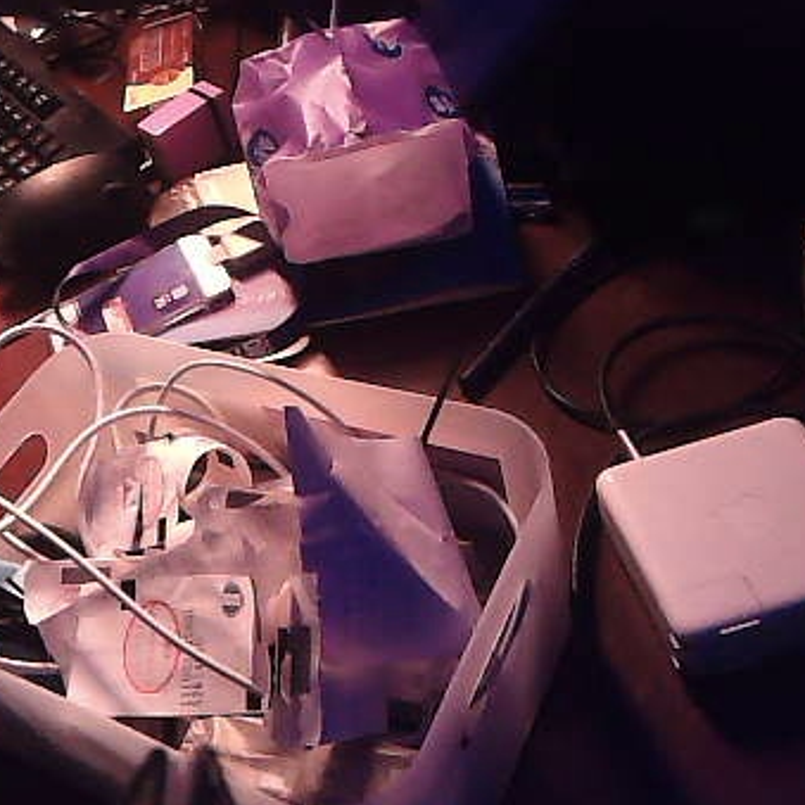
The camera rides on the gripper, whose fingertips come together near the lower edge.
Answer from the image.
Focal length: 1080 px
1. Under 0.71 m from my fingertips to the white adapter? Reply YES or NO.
YES.
